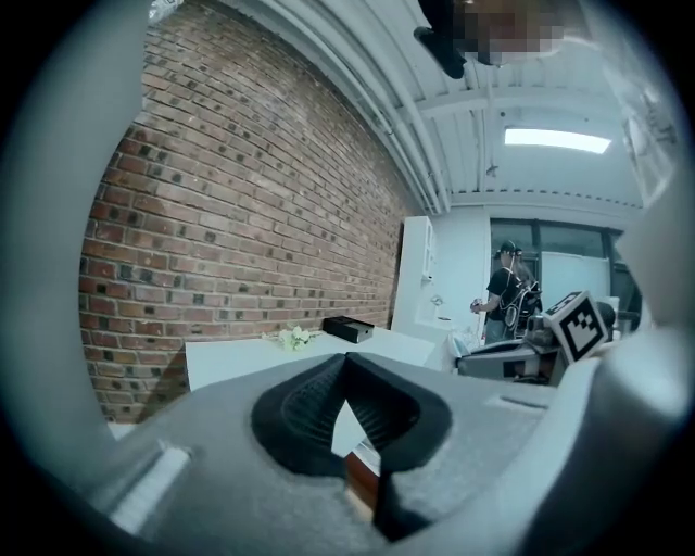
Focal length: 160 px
Operator: i need the depth for the surface at (240,274)
Report lengths in centimetres. Answer in a sentence.
Robot: The surface at (240,274) lies at roughly 61 cm from the camera.
Operator: Tell me which of the surface at (465,313) and the surface at (290,287) sits nearer to the lens. Answer in a sentence.
Robot: Weighing the surface at (465,313) against the surface at (290,287) for camera distance, the nearer is the surface at (290,287).
Operator: Relative to the camera, is the surface at (197,262) farther off than the surface at (319,295)? True or false?
Robot: False.
Operator: What distance is the surface at (324,227) from the camera at in centimetres? Answer in a sentence.
Robot: In this image, the depth of the surface at (324,227) is roughly 95 cm.
Operator: Need depth of the surface at (379,283) from the camera. Report lengths in centimetres. Tell me briefly.
Robot: The surface at (379,283) sits 158 cm from the camera.
